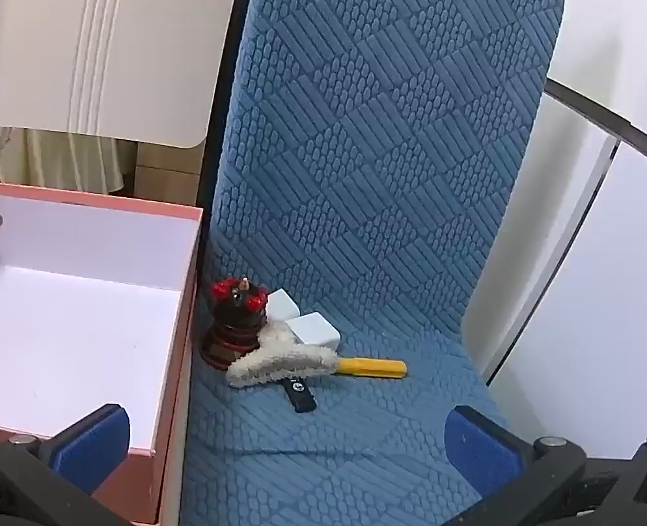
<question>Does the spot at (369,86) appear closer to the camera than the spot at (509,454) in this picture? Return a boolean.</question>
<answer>false</answer>
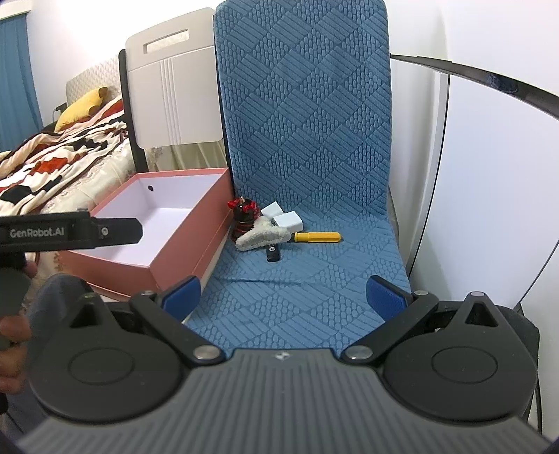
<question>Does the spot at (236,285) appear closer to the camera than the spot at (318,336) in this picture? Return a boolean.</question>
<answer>false</answer>
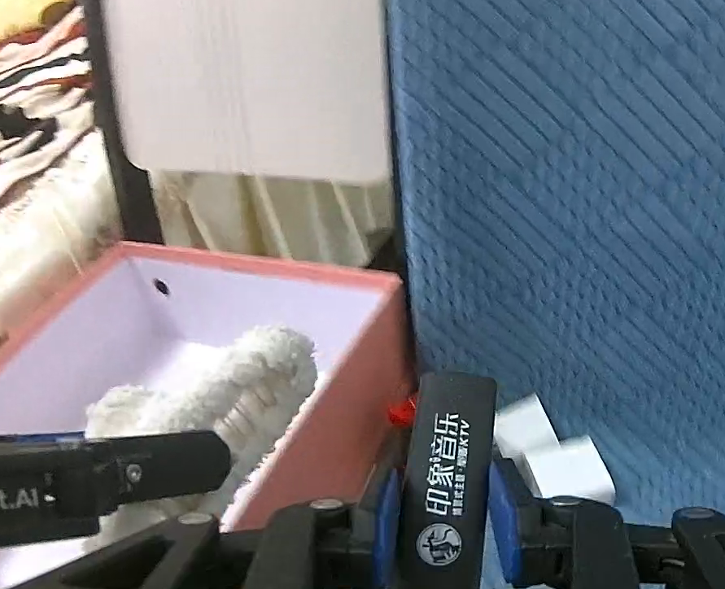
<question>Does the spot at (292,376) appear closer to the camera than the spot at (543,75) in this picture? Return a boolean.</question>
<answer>true</answer>
